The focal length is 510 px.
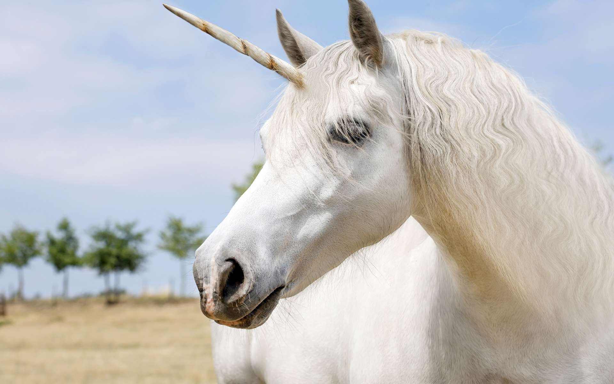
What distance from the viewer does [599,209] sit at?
6.75 feet

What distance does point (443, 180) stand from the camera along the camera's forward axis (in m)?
1.80

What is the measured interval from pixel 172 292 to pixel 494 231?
4025 centimetres

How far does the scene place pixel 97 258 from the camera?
38688 mm

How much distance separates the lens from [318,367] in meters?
3.12

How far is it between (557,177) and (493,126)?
36 cm

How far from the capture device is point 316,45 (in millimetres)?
2252

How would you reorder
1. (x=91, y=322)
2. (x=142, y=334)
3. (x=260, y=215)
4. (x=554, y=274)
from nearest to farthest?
(x=260, y=215) → (x=554, y=274) → (x=142, y=334) → (x=91, y=322)

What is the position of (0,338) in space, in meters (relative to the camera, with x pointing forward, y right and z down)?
(19.27, -11.64, 5.56)

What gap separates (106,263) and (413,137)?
40.3 meters

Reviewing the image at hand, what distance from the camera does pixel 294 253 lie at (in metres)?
1.69

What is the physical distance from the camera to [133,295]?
131 feet

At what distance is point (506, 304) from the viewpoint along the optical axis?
6.50 feet

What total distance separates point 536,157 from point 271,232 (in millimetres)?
1030

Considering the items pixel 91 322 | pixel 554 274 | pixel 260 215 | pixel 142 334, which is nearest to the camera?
pixel 260 215

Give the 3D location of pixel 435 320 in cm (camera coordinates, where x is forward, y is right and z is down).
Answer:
(217, 55, 55)

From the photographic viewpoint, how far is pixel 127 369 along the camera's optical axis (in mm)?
12234

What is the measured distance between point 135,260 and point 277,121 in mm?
39974

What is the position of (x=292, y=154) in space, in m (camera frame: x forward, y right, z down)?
(1.69, -0.05, -0.13)

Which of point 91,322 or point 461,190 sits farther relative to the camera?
point 91,322

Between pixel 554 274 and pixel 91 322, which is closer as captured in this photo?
pixel 554 274

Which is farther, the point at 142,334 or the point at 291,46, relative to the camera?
the point at 142,334

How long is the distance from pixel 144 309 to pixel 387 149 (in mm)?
32054
